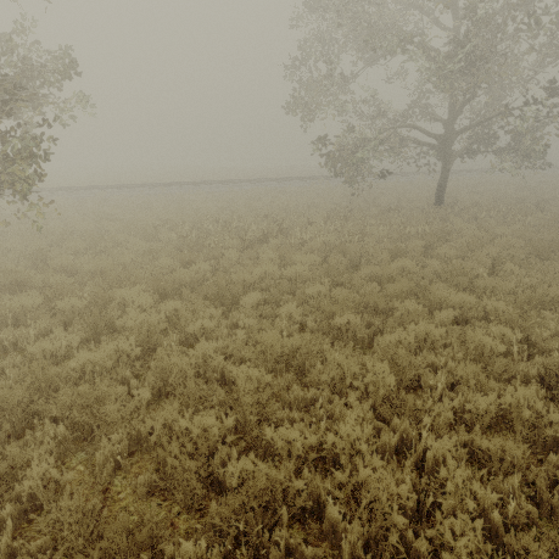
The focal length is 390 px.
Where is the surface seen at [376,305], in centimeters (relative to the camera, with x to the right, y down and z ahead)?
(197, 49, 808)

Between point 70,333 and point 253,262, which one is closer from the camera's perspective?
point 70,333

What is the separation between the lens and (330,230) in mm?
14477

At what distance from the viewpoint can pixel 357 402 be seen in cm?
511

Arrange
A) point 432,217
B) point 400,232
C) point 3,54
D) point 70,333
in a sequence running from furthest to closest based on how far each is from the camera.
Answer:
point 432,217
point 400,232
point 3,54
point 70,333

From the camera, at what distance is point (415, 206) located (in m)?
19.9

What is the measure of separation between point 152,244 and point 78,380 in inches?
327

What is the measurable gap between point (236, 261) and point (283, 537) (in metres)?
8.56

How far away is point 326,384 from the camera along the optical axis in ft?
18.4

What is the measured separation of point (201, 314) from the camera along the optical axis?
7.33 m

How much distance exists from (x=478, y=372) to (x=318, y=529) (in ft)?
10.2

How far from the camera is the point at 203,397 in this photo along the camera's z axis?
16.9ft

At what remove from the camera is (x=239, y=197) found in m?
22.7

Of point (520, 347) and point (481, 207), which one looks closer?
point (520, 347)

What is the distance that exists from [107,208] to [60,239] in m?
7.26

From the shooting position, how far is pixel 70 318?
7592 millimetres

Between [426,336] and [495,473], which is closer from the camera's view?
[495,473]

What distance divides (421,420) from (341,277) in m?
5.20

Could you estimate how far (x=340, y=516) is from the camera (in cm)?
367

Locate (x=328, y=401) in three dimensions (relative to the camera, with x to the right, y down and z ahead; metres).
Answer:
(0.66, 1.64, 5.53)

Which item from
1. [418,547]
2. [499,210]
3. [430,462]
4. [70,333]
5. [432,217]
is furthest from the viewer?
[499,210]

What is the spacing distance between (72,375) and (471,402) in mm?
5464

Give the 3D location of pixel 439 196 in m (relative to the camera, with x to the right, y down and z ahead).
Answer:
(7.51, -3.98, 18.46)
